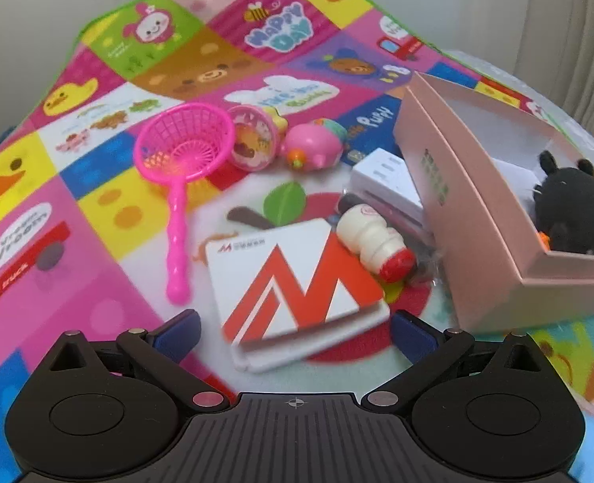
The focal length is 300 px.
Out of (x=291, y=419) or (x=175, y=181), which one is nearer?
(x=291, y=419)

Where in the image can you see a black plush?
(572, 202)

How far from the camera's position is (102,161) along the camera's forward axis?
0.842ft

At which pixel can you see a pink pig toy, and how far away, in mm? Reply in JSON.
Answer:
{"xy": [314, 146], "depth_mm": 224}

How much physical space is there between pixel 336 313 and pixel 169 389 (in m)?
0.089

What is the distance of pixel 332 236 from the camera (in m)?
0.173

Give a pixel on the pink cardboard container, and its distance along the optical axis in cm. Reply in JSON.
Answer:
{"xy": [472, 202], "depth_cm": 13.3}

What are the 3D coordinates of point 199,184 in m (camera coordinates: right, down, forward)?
(-0.078, -0.046, 0.229)

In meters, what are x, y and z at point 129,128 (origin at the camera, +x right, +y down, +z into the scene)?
(-0.207, -0.140, 0.307)

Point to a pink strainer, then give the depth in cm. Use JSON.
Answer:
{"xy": [183, 146], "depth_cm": 23.2}

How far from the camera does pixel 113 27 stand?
421 millimetres

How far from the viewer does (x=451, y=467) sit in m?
0.037

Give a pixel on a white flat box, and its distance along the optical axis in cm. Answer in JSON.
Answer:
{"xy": [389, 182], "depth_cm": 21.1}

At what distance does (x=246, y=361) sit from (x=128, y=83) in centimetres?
53.4

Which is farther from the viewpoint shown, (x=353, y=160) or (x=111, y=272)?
(x=353, y=160)

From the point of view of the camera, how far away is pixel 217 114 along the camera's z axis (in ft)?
0.712

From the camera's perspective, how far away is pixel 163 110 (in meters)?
0.341

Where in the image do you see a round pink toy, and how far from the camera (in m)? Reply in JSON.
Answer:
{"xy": [251, 138], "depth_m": 0.224}

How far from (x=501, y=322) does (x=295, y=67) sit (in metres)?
0.490

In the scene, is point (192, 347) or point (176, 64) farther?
point (176, 64)

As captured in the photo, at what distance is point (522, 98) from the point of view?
439 mm

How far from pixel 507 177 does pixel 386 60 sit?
0.384m

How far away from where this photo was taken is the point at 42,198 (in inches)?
8.74
